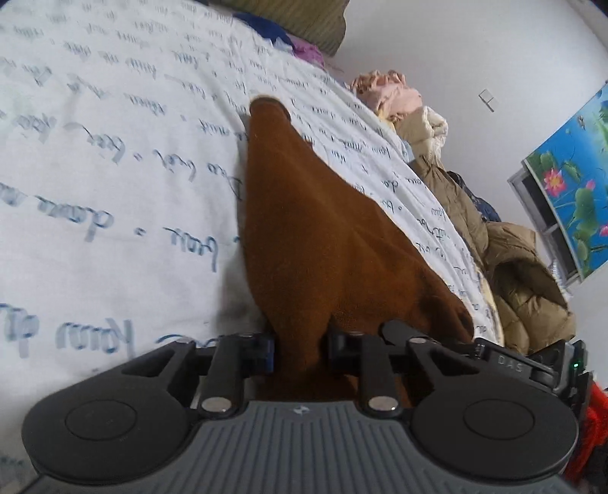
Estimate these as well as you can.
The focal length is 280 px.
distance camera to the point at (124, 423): 0.05 m
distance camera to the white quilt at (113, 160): 0.15 m
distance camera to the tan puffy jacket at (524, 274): 0.53 m
